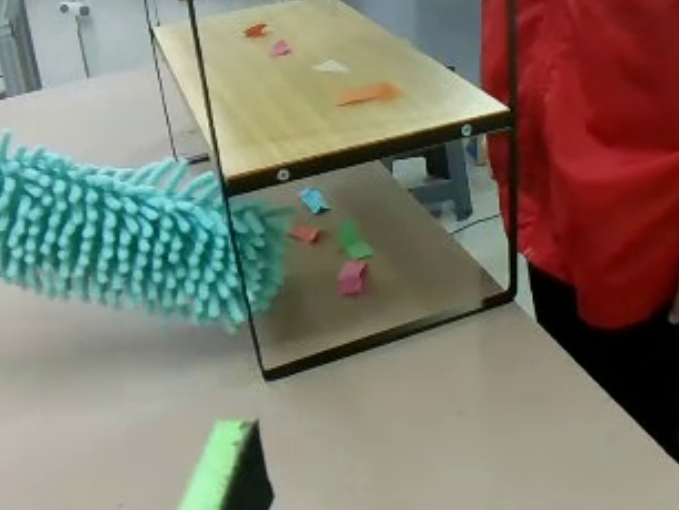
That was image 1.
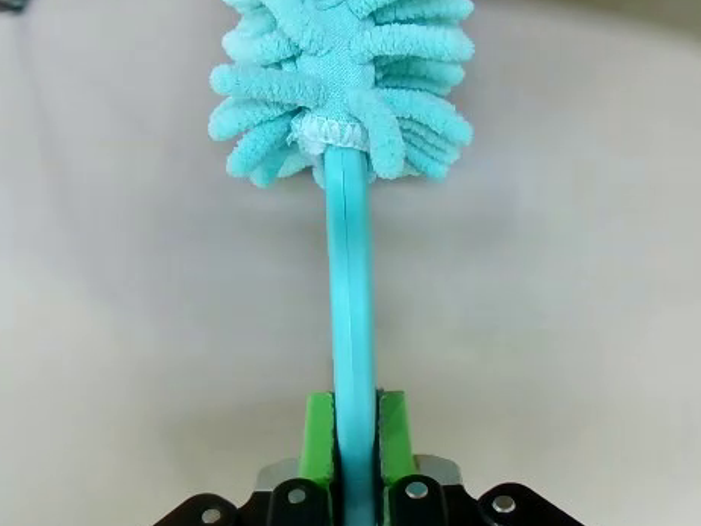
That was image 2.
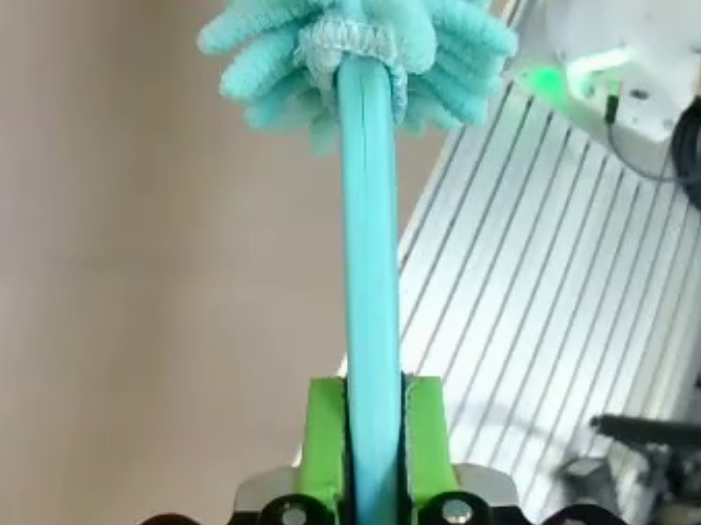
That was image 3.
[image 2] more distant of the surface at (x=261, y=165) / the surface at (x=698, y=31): the surface at (x=698, y=31)
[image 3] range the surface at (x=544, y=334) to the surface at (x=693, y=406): 26.3 cm
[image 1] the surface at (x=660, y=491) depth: 43.7 cm
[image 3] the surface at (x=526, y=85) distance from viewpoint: 76.6 cm
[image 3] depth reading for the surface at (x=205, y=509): 46.4 cm
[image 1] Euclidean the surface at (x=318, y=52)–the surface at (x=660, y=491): 44.7 cm
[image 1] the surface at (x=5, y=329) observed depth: 65.3 cm
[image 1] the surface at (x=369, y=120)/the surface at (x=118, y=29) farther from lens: the surface at (x=118, y=29)
